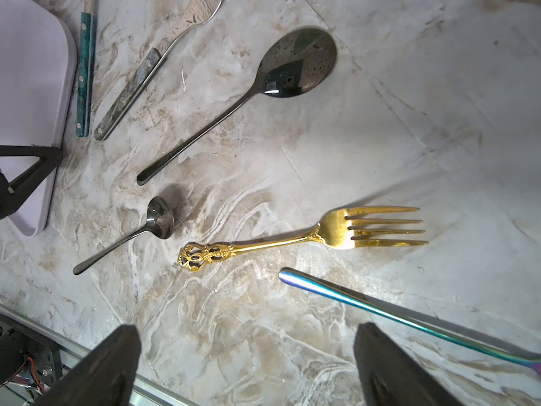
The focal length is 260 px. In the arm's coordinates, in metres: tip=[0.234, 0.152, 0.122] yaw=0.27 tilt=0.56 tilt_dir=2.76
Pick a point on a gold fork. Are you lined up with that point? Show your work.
Gold fork: pixel (330, 232)
Spot straight below the gripper: (316, 246)
Gap right in the image ≈ 0.010 m
Gap up in the image ≈ 0.012 m
Image right, in the arm's axes = (cos(yaw), sin(yaw)) = (cos(0.27), sin(0.27)) = (0.964, 0.267)
Image up, in the arm's axes = (-sin(yaw), cos(yaw)) = (-0.267, 0.964)
Move = gap right × image right + gap up × image up = 0.010 × (0.964, 0.267) + 0.012 × (-0.267, 0.964) = (0.006, 0.014) m
New position = tip + move = (0.234, 0.152) + (0.006, 0.014) = (0.240, 0.166) m
Length of the move = √(0.006² + 0.014²) = 0.015 m
Lined up (within 0.02 m)? 0.015 < 0.02, so yes
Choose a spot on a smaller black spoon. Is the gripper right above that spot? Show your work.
Smaller black spoon: pixel (158, 217)
Spot straight below the gripper: (316, 246)
Gap right in the image ≈ -0.137 m
Gap up in the image ≈ 0.010 m
Image right, in the arm's axes = (cos(yaw), sin(yaw)) = (cos(0.27), sin(0.27)) = (0.964, 0.267)
Image up, in the arm's axes = (-sin(yaw), cos(yaw)) = (-0.267, 0.964)
Move = gap right × image right + gap up × image up = -0.137 × (0.964, 0.267) + 0.010 × (-0.267, 0.964) = (-0.135, -0.027) m
New position = tip + move = (0.234, 0.152) + (-0.135, -0.027) = (0.099, 0.125) m
Length of the move = √((-0.135)² + (-0.027)²) = 0.138 m
Lined up (within 0.02 m)? 0.138 ≥ 0.02, so no
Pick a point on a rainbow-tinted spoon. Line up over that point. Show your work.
Rainbow-tinted spoon: pixel (401, 314)
Spot straight below the gripper: (316, 246)
Gap right in the image ≈ 0.059 m
Gap up in the image ≈ -0.037 m
Image right, in the arm's axes = (cos(yaw), sin(yaw)) = (cos(0.27), sin(0.27)) = (0.964, 0.267)
Image up, in the arm's axes = (-sin(yaw), cos(yaw)) = (-0.267, 0.964)
Move = gap right × image right + gap up × image up = 0.059 × (0.964, 0.267) + (-0.037) × (-0.267, 0.964) = (0.067, -0.020) m
New position = tip + move = (0.234, 0.152) + (0.067, -0.020) = (0.301, 0.132) m
Length of the move = √(0.067² + (-0.020)²) = 0.070 m
Lined up before moving (within 0.02 m)? 0.070 ≥ 0.02, so no
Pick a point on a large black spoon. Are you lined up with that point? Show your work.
Large black spoon: pixel (268, 83)
Spot straight below the gripper: (316, 246)
Gap right in the image ≈ -0.037 m
Gap up in the image ≈ 0.112 m
Image right, in the arm's axes = (cos(yaw), sin(yaw)) = (cos(0.27), sin(0.27)) = (0.964, 0.267)
Image up, in the arm's axes = (-sin(yaw), cos(yaw)) = (-0.267, 0.964)
Move = gap right × image right + gap up × image up = -0.037 × (0.964, 0.267) + 0.112 × (-0.267, 0.964) = (-0.066, 0.098) m
New position = tip + move = (0.234, 0.152) + (-0.066, 0.098) = (0.168, 0.250) m
Length of the move = √((-0.066)² + 0.098²) = 0.118 m
Lined up (within 0.02 m)? 0.118 ≥ 0.02, so no
